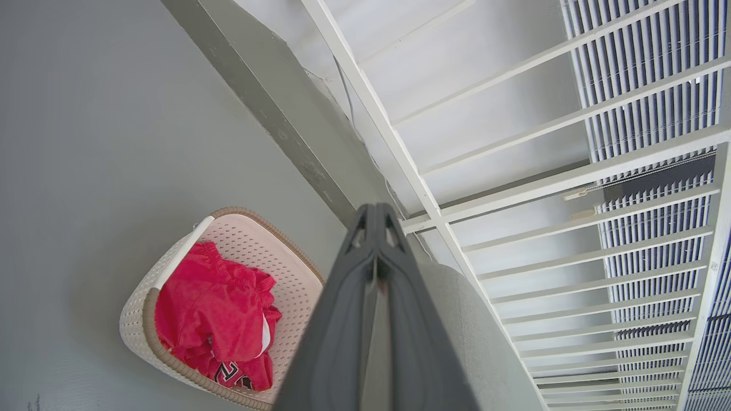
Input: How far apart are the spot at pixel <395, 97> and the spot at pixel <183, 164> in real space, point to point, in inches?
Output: Best guess: 28.2in.
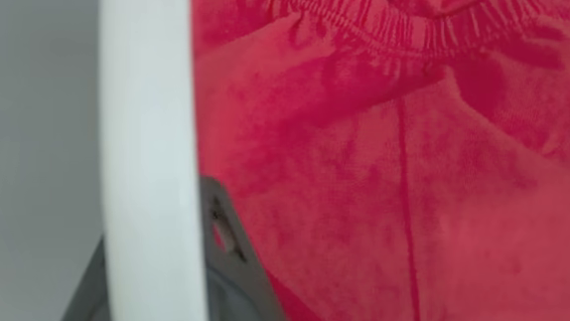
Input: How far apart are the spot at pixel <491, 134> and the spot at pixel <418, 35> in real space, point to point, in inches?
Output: Best guess: 1.7in.
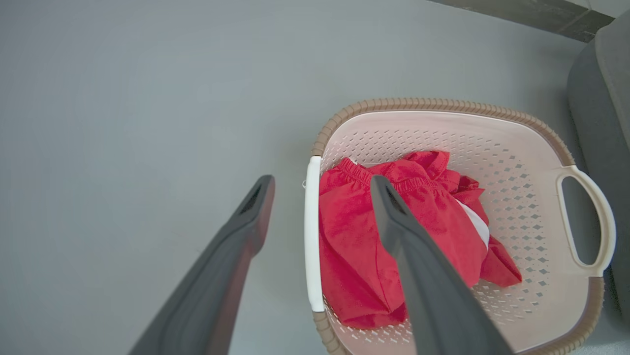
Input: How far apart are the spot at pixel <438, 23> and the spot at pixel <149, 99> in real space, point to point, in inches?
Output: Best guess: 17.5in.
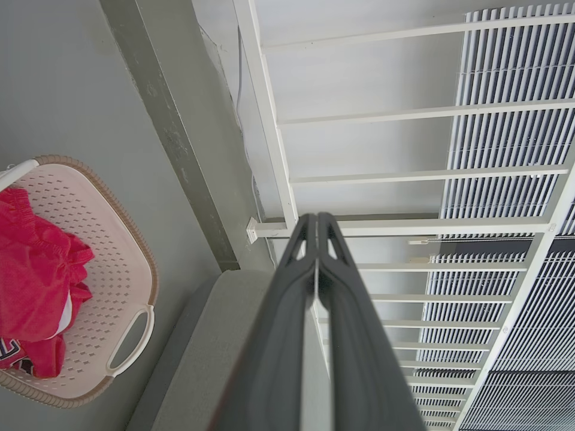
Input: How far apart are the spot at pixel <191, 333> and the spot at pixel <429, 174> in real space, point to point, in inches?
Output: Best guess: 28.7in.
